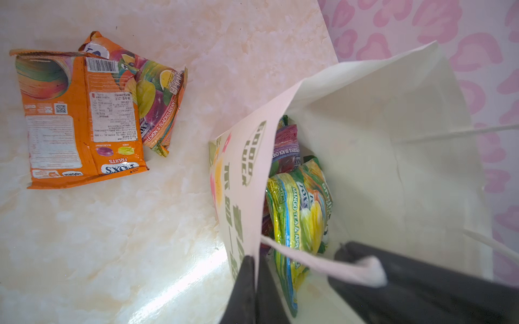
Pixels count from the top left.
**To avoid crossing, the arm entering from the image's right edge should take which object, the orange pouch @ (81, 117) or the green-yellow pouch @ (300, 207)?**
The green-yellow pouch

**If the image is turned a quarter turn counterclockwise, does the orange pouch @ (81, 117) end up higher or lower than the green-yellow pouch @ (300, 207)?**
Lower

